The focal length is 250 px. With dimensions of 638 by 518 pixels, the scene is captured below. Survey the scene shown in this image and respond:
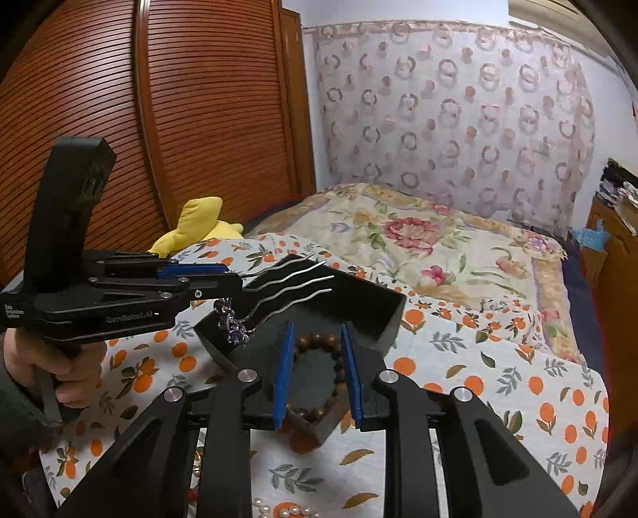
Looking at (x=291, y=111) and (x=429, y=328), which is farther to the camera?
(x=291, y=111)

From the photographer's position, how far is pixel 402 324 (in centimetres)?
23.8

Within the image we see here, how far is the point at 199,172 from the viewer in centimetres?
80.0

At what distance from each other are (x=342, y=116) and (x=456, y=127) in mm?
944

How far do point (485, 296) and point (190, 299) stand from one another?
0.747 meters

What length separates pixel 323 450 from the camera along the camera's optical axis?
0.477ft

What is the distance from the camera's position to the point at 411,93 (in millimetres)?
1381

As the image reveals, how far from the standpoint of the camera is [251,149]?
0.973 meters

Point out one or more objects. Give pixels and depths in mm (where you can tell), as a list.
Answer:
- box (375, 315): 216 mm
- comb (235, 331): 180 mm
- pearl strand (285, 513)
- bracelet (319, 341)

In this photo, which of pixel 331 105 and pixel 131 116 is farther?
pixel 331 105

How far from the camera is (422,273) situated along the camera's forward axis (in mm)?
726

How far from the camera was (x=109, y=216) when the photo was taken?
22.81 inches

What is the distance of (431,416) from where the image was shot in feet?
0.202

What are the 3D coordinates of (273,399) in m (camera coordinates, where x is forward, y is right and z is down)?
(0.072, -0.014, 0.043)

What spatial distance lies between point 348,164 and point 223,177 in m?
1.404

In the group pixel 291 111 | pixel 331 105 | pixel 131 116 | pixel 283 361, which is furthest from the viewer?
pixel 331 105

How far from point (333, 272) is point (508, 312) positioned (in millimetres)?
512

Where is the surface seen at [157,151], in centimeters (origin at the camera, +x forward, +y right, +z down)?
(62.2, -53.2, -39.3)
